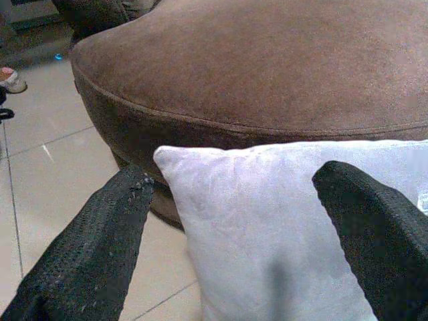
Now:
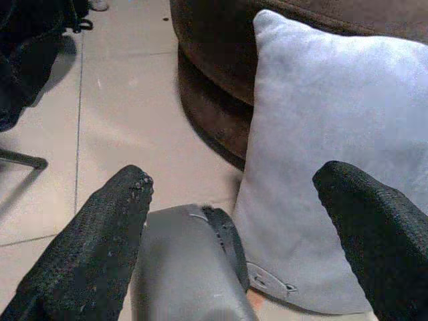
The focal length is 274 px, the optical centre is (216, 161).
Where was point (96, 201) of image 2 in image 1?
on the gripper
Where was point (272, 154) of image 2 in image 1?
[214, 289]
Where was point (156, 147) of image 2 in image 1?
hidden
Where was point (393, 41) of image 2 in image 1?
[301, 156]
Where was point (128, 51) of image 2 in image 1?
[58, 133]
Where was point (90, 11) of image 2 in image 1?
[8, 95]
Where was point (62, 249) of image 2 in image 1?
on the gripper
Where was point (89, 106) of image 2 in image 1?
[26, 211]
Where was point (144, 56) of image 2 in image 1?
[76, 134]
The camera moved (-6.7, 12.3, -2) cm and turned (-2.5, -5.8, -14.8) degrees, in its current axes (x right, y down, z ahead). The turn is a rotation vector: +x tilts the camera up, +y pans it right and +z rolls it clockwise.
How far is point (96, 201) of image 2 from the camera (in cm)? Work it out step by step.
Match in image 1: it moves with the camera, so can't triangulate
Estimated depth ≈ 7.4 cm
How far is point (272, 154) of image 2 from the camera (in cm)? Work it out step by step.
Match in image 1: (214, 289)
Lens distortion: small
Without the rotation = (214, 289) rotated by (2.5, 5.8, 14.8) degrees = (211, 274)
Parallax in y = 274 - 154 = 120 px
Pixels from centre = 274 - 161 = 113 px
Depth = (focal length × move down - pixels from centre × move ahead) / parallax = (274 × 12.3 - 113 × (-2)) / 120 = (3370.2 - (-226)) / 120 = 3596.2 / 120 = 30.0 cm
